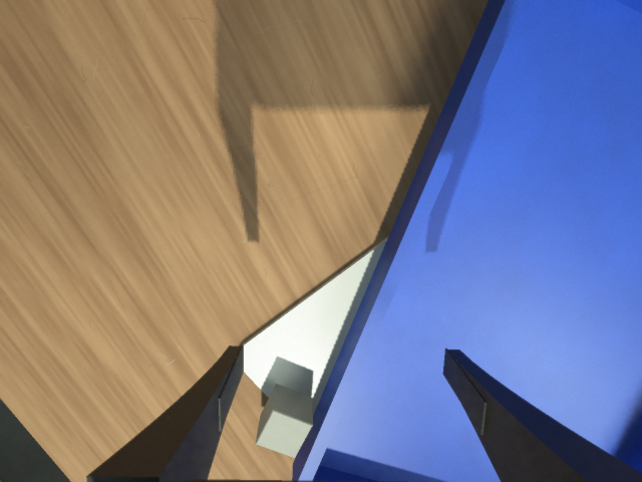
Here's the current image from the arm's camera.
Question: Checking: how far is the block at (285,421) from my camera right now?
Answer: The depth at the block at (285,421) is 168 mm.

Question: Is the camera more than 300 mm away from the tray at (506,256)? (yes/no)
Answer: no

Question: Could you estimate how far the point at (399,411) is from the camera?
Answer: The point at (399,411) has a depth from the camera of 190 mm.

